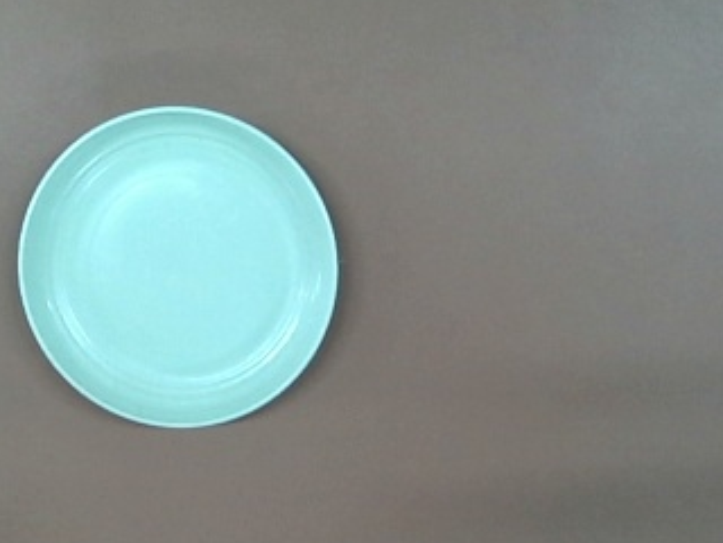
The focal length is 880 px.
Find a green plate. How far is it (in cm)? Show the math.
Position in the image: (181, 265)
Opposite edges: (16, 268), (340, 268)
Apparent size = 340 - 16 = 324 px
Physical size ≈ 20.0 cm
Distance from the camera = focal length · physical size / apparent size = 880 · 20.0 / 324 = 54.3 cm
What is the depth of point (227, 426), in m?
0.591
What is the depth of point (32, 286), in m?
0.545
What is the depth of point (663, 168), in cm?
55.4
